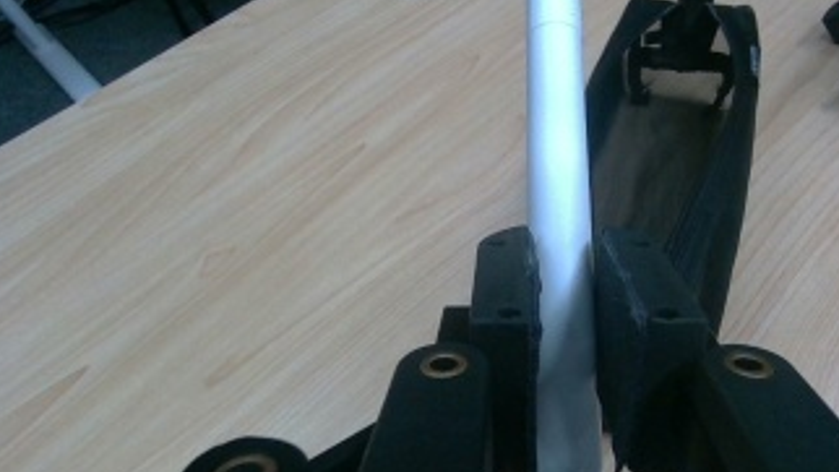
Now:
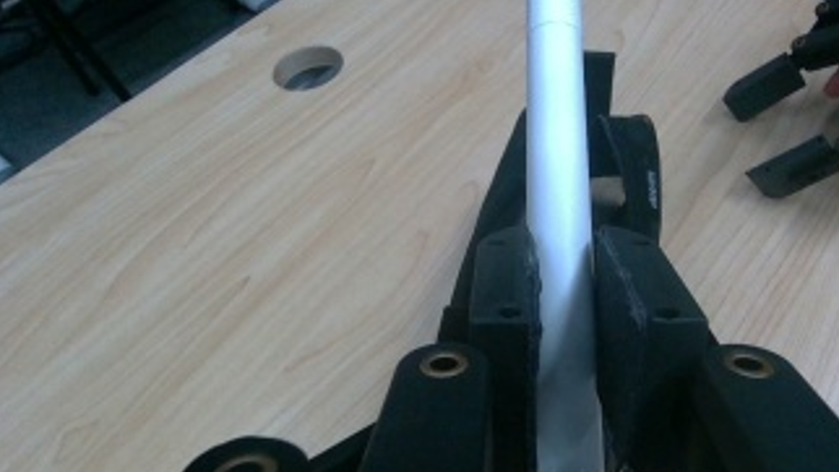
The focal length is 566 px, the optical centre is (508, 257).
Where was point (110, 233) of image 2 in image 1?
[242, 103]
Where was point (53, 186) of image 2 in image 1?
[192, 64]
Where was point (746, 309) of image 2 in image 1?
[828, 198]
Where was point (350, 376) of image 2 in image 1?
[455, 227]
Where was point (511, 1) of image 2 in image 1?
out of view
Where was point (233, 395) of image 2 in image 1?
[351, 235]
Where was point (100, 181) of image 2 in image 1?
[232, 62]
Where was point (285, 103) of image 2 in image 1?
[397, 5]
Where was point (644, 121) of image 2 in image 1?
[748, 12]
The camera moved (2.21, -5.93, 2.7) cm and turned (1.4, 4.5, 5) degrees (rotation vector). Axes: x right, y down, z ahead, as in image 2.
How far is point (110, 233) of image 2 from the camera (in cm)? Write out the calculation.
In image 1: (242, 103)
Lens distortion: small
With the camera's turn undone = (242, 103) rotated by (-1.4, -4.5, -5) degrees = (175, 138)
Parallax in y = 138 − 233 = -95 px
Pixels from centre = 138 − 257 = -119 px
Depth = (focal length × move down − pixels from centre × move ahead) ÷ parallax = (566 × (-5.93) − (-119) × 2.7) ÷ (-95) = (-3356.38 − (-321.3)) ÷ (-95) = -3035.08 ÷ (-95) = 31.9 cm
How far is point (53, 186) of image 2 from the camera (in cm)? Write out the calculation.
In image 1: (192, 64)
Lens distortion: small
With the camera's turn undone = (192, 64) rotated by (-1.4, -4.5, -5) degrees = (118, 101)
Parallax in y = 101 − 186 = -85 px
Pixels from centre = 101 − 257 = -156 px
Depth = (focal length × move down − pixels from centre × move ahead) ÷ parallax = (566 × (-5.93) − (-156) × 2.7) ÷ (-85) = (-3356.38 − (-421.2)) ÷ (-85) = -2935.18 ÷ (-85) = 34.5 cm
